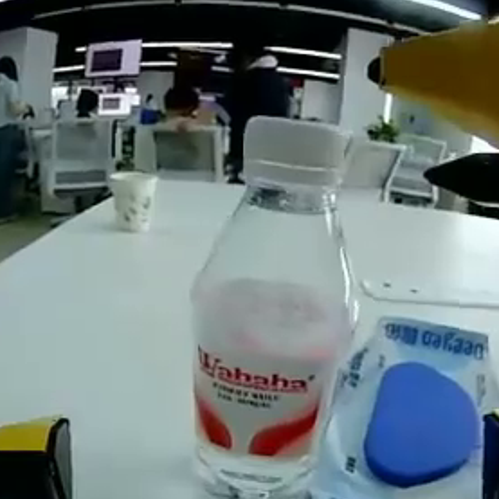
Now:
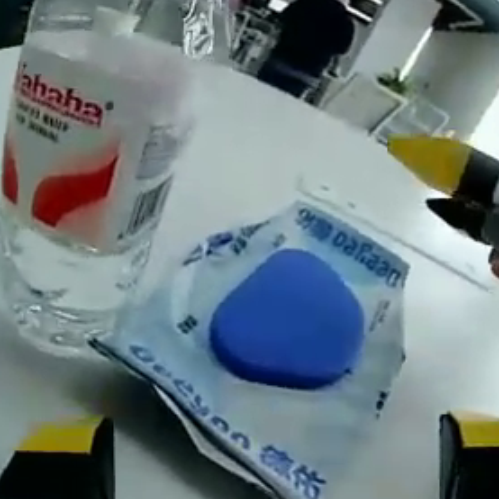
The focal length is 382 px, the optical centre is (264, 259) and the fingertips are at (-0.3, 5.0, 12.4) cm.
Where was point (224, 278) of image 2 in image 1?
[357, 413]
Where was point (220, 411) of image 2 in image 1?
out of view
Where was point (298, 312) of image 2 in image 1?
[423, 418]
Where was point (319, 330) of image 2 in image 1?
[442, 422]
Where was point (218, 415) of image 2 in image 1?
out of view
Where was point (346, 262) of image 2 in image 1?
[438, 354]
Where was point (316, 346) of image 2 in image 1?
[446, 437]
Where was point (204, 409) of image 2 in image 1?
out of view
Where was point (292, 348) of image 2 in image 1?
[430, 446]
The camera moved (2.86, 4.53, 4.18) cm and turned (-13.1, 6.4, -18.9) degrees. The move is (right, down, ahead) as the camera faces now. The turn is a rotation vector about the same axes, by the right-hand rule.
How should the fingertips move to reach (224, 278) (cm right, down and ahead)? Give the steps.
Same point in image 1: (357, 413)
Lens distortion: too large to triangulate
Depth: about 20.6 cm
Right of the camera = (x - centre x) * depth / focal length = (224 - 264) * 20.6 / 382 = -2.2 cm
Down from the camera = (y - centre y) * depth / focal length = (278 - 259) * 20.6 / 382 = 1.0 cm
From the fingertips = (right, down, depth) - fingertips = (-2.2, 1.0, 20.6) - (-0.3, 5.0, 12.4) = (-1.9, -4.0, 8.2) cm
Is that point where the fingertips would close? no
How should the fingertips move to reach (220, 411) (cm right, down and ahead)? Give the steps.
Same point in image 1: out of view, so can't triangulate
Depth: about 14.1 cm
Right of the camera: about -1.7 cm
Down from the camera: about 6.0 cm
From the fingertips = (right, down, depth) - fingertips = (-1.7, 6.0, 14.1) - (-0.3, 5.0, 12.4) = (-1.4, 1.0, 1.7) cm
Is that point where the fingertips would close? no
